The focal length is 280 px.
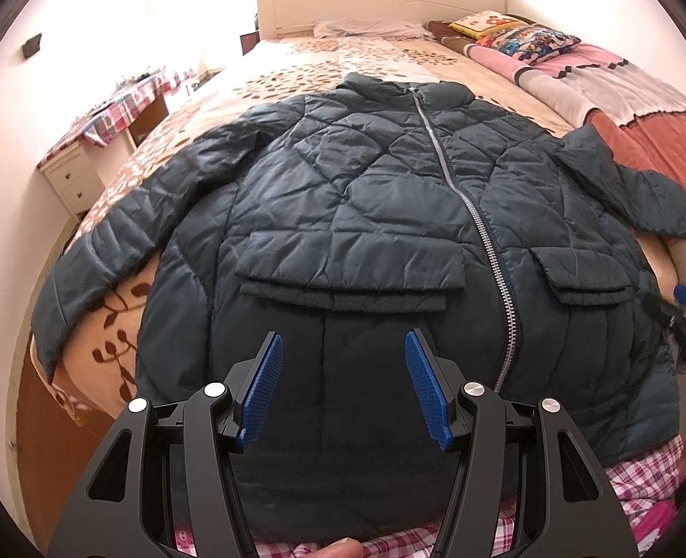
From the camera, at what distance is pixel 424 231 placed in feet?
0.64

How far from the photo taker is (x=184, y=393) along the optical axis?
0.514 ft

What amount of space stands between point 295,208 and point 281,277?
0.242ft

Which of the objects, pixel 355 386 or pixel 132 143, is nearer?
pixel 355 386

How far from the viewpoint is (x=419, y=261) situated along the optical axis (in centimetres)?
17.4

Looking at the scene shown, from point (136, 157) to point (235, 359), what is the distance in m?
0.57

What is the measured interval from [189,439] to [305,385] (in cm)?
11.0

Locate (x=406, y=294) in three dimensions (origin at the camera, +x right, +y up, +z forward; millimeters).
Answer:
(38, -9, 165)

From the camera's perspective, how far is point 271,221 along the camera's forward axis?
0.696 ft

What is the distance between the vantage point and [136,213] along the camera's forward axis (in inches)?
9.91

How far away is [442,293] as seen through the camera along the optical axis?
162mm

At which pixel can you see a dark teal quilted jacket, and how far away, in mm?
(370,198), 224 mm

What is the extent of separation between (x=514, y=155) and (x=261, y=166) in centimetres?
32.1

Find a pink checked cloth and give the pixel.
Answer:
(642, 478)

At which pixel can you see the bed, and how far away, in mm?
[302,71], 621 mm

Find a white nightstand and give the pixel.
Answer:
(72, 180)

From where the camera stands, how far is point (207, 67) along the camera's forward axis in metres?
2.50

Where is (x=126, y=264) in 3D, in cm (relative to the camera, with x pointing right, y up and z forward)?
(-22.2, 1.3, 21.9)

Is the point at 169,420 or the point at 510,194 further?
the point at 510,194

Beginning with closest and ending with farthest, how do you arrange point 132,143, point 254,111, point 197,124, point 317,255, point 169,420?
point 169,420, point 317,255, point 254,111, point 197,124, point 132,143

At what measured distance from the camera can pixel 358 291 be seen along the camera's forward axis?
0.17 meters
